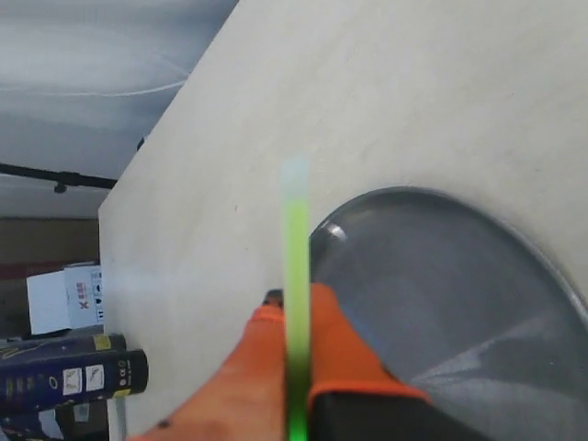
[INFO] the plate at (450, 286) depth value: 27.4 centimetres
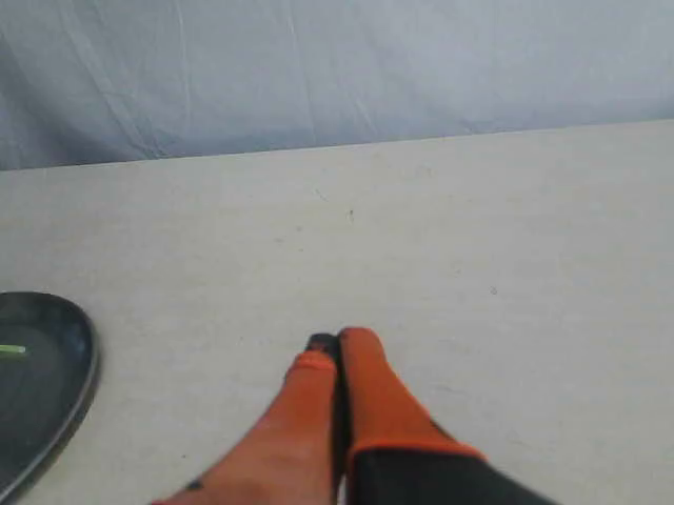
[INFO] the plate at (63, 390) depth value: 35.5 centimetres
